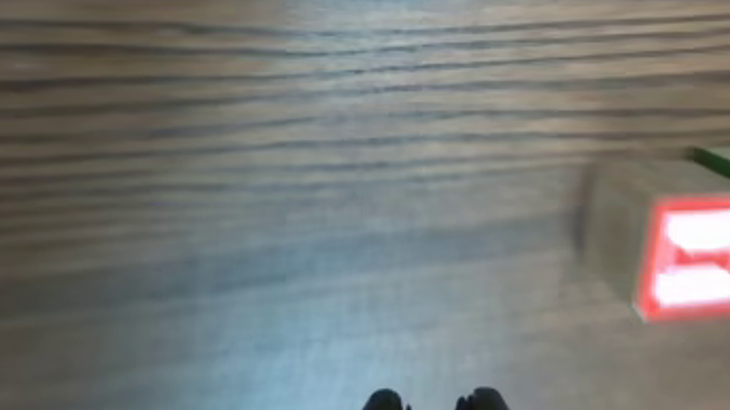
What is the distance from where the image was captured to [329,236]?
0.172 metres

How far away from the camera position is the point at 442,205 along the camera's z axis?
174 millimetres

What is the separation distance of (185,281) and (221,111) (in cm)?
4.3

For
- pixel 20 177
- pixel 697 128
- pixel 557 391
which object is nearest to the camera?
pixel 20 177

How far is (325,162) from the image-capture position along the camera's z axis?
165mm

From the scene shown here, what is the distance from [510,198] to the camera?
0.177 m

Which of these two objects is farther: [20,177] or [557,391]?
[557,391]

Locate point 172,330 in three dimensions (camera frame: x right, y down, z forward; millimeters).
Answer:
(-46, 30, 174)

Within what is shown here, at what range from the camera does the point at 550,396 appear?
202 millimetres

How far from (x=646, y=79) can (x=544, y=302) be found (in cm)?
6.6

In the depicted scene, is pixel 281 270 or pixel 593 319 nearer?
pixel 281 270

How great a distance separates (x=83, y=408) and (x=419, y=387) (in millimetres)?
85

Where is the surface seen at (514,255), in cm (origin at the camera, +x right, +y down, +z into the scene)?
(4.0, 1.4, 18.3)

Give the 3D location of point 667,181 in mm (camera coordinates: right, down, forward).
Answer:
(75, -6, 165)

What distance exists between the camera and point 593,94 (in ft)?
0.562

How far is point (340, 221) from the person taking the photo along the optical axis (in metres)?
0.171

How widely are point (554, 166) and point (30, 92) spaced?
12.3 cm

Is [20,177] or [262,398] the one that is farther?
[262,398]

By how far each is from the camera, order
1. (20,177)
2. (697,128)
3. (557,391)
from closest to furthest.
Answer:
(20,177) < (697,128) < (557,391)

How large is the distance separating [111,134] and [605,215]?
0.124 m

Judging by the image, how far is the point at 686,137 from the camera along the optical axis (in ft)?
0.593

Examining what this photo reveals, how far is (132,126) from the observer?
0.155 meters

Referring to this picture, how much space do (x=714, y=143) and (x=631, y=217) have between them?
4.0cm
